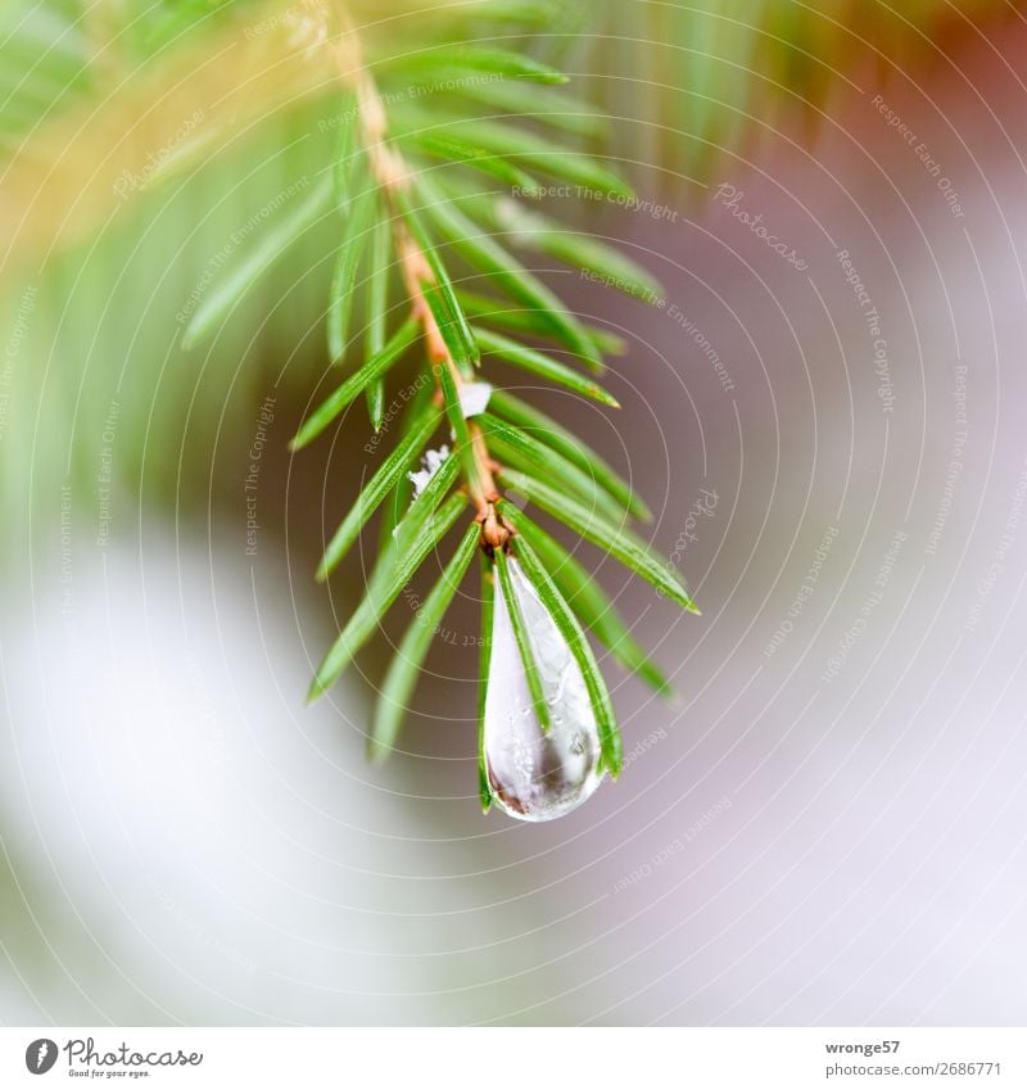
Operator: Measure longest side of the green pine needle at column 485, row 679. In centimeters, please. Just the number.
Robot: 1.4
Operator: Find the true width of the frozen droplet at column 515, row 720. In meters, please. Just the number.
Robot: 0.006
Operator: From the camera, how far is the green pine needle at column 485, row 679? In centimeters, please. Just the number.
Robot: 6.7
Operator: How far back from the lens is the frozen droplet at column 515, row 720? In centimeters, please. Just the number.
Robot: 6.9
